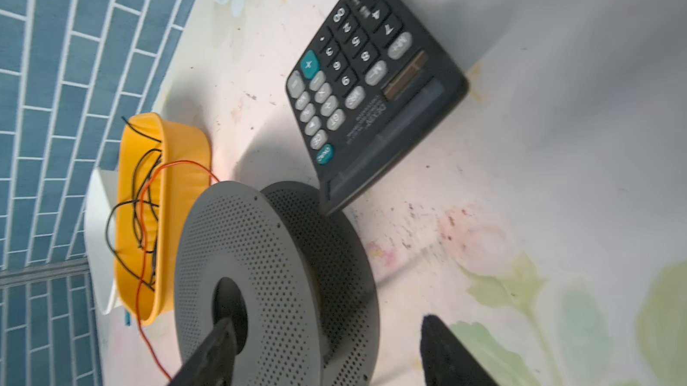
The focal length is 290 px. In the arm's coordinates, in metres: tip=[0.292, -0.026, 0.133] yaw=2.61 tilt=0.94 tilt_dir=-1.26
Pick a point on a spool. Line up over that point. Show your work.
Spool: pixel (270, 253)
Going straight down, the gripper lands at: (462, 267)
Gap right in the picture: about -0.099 m
Gap up in the picture: about 0.006 m
Picture right, in the arm's axes = (cos(yaw), sin(yaw)) = (cos(2.61), sin(2.61)) = (-0.862, 0.507)
Picture up, in the arm's axes = (-sin(yaw), cos(yaw)) = (-0.507, -0.862)
Move = gap right * picture right + gap up * picture up = -0.099 * (-0.862, 0.507) + 0.006 * (-0.507, -0.862) = (0.082, -0.055) m
Goal = tip + move = (0.292, -0.026) + (0.082, -0.055) = (0.374, -0.081) m
Length of the move = sqrt(0.082^2 + (-0.055)^2) = 0.099 m
Lined up before the move (within 0.02 m)? 0.099 >= 0.02, so no
